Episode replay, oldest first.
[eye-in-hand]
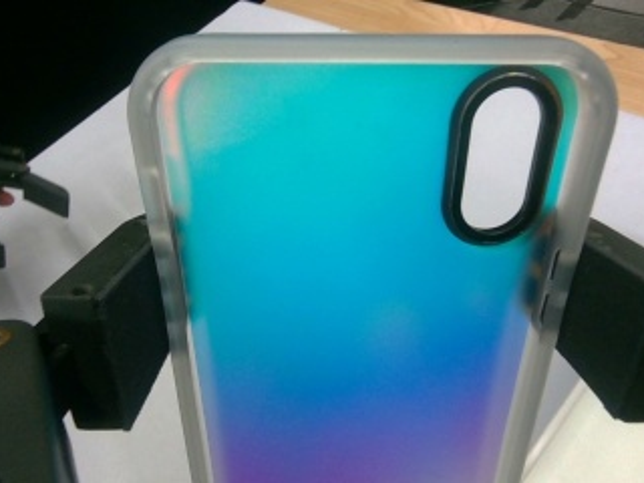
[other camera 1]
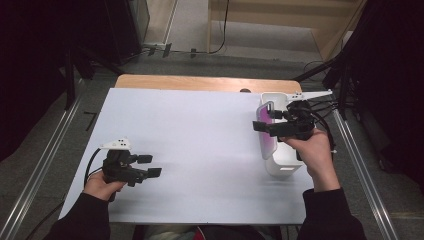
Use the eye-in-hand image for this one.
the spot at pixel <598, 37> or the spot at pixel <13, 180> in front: the spot at pixel <13, 180>
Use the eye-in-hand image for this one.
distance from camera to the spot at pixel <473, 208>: 32.2 centimeters
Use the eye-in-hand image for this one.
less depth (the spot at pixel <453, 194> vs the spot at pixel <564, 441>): the spot at pixel <453, 194>
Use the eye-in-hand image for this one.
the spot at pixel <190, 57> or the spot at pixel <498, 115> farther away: the spot at pixel <498, 115>
